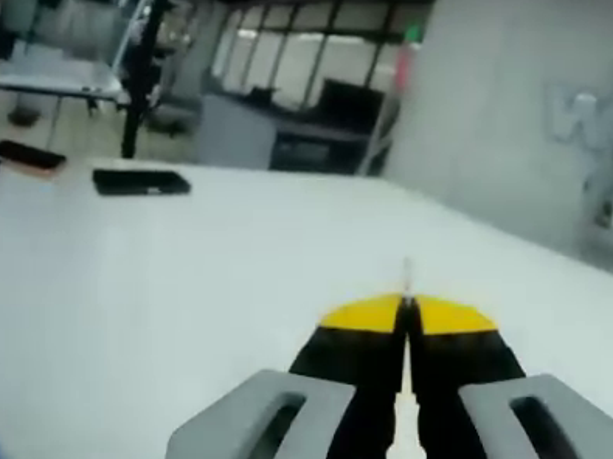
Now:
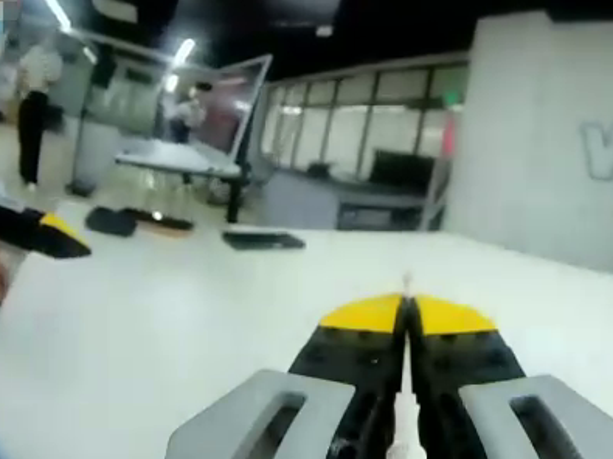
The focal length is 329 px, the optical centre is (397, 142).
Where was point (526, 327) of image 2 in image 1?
hidden
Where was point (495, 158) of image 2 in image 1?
[450, 103]
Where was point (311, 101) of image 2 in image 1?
[266, 25]
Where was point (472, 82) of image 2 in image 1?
[435, 21]
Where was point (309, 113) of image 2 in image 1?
[263, 37]
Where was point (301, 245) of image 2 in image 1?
[186, 189]
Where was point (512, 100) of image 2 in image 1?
[476, 44]
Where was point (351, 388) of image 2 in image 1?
on the gripper
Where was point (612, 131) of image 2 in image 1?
[577, 95]
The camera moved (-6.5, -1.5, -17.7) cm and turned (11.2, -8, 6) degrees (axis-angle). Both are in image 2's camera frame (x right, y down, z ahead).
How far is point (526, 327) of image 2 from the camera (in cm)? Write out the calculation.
Match in image 1: hidden, so can't triangulate
Depth: about 40.8 cm
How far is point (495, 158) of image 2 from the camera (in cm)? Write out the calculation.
Match in image 1: (450, 103)
Lens distortion: small
Without the rotation = (450, 103) rotated by (-11.2, 8, -6) degrees = (497, 159)
Shift in x = 497 - 495 = 2 px, too small to triangulate
Depth: about 321.9 cm
